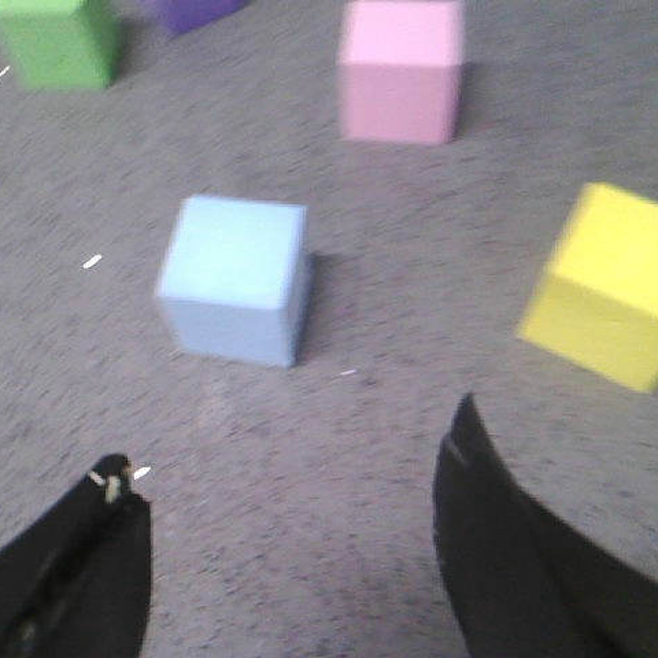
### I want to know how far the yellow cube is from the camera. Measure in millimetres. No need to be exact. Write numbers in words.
two hundred eighty-eight millimetres

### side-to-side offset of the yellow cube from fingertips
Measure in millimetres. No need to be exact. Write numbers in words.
one hundred forty-six millimetres right

